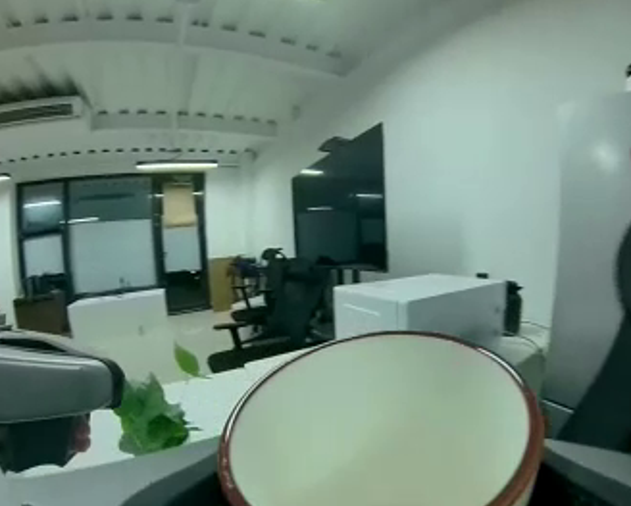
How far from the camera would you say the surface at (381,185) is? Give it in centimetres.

131.3 cm

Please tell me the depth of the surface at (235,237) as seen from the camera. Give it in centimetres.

560.8 cm

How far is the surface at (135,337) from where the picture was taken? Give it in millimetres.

4223 mm

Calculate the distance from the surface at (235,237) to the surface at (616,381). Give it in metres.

5.716 m

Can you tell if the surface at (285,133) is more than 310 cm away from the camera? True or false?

true

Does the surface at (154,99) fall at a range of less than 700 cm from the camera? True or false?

true

